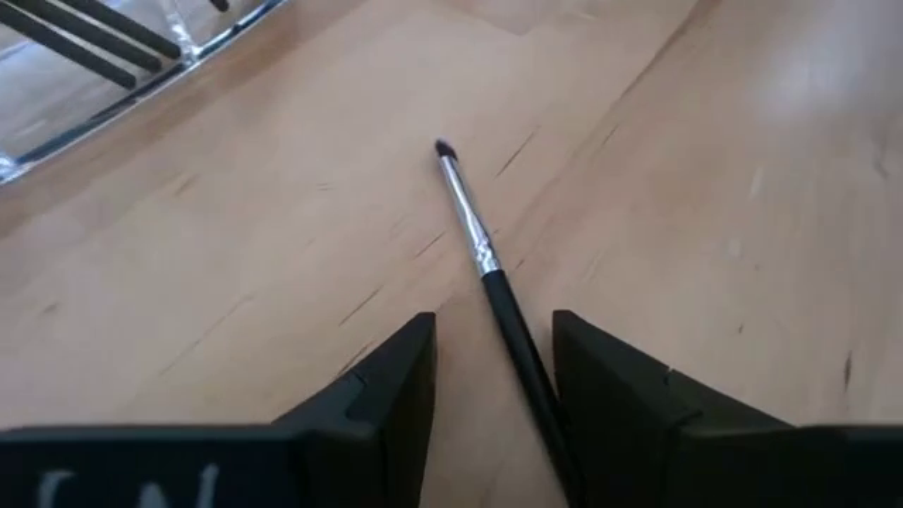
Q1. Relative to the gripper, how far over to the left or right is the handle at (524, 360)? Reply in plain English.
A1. My estimate is 0.6 centimetres right.

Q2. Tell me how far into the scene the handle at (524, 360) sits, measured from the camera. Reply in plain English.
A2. I'd say 10.5 centimetres.

